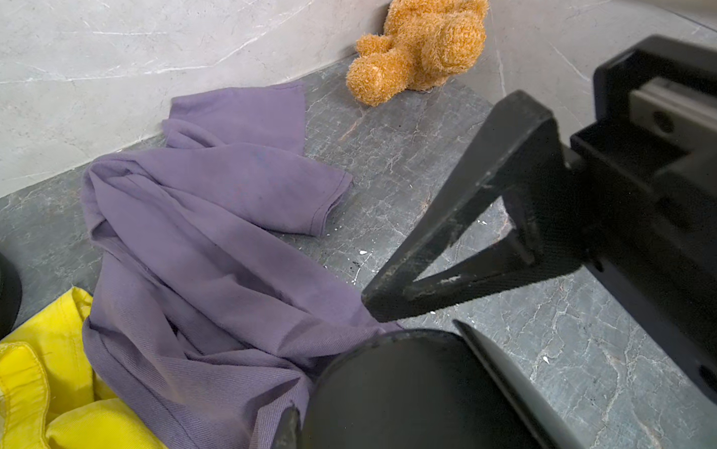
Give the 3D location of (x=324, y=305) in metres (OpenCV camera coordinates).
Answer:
(-0.039, 0.084, 0.369)

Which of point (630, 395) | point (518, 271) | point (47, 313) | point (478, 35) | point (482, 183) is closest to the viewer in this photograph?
point (482, 183)

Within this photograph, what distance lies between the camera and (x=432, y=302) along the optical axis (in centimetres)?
13.8

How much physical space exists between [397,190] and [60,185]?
18.59 inches

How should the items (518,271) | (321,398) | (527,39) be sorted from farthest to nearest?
(527,39), (518,271), (321,398)

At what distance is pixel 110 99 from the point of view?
0.438 meters

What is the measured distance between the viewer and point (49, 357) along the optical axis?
0.949 feet

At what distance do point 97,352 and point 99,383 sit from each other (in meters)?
0.031

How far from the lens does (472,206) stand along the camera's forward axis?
115 millimetres

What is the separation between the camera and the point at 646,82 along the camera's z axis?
0.091m

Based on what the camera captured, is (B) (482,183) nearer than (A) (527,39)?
Yes

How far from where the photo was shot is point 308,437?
2.89 inches

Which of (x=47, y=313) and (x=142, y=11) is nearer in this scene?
(x=47, y=313)

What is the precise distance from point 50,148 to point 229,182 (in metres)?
0.258

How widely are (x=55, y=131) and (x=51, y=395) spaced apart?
328mm

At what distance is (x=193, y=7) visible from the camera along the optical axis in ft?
1.472

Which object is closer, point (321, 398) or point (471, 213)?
point (321, 398)

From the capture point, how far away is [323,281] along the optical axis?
387 mm

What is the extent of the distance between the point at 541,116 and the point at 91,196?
0.468 m

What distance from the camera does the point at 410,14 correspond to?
0.626 m

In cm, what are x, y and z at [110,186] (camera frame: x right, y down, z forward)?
(-29.8, -4.3, 37.3)

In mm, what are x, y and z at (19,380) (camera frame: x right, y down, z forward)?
(-310, 134, 267)

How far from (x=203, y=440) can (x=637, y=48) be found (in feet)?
1.142
